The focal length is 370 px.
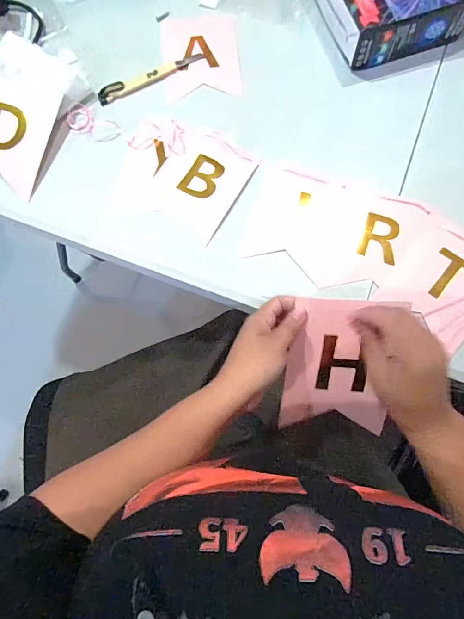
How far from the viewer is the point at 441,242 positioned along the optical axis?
49.5cm

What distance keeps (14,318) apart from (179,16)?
1.32m

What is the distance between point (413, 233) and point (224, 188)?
0.27 metres

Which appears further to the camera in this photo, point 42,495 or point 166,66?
point 166,66

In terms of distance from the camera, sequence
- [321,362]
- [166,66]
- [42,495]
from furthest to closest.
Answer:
[166,66]
[321,362]
[42,495]

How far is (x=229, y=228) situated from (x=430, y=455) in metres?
0.35

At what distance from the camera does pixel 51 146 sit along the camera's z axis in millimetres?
545

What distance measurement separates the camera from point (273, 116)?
557mm

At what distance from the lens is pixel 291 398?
411 mm

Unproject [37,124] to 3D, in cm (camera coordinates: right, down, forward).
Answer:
(-28.6, -27.2, 54.0)

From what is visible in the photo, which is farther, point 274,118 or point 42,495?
point 274,118

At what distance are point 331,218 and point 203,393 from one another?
0.32m

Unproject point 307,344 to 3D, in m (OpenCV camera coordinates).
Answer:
(0.080, 0.037, 0.387)

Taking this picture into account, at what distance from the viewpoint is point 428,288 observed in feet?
1.57

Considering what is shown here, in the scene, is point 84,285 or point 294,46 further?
point 84,285

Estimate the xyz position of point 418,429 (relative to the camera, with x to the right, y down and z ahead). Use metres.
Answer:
(0.162, 0.104, 0.320)

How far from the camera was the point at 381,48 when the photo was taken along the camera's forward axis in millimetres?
548

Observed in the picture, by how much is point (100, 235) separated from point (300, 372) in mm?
328

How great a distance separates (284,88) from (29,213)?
0.43 metres

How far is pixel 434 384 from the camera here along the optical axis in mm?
298

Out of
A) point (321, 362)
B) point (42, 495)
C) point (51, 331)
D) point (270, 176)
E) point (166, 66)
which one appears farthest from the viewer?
point (51, 331)

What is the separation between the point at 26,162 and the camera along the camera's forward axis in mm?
534

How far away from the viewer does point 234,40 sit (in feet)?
1.95
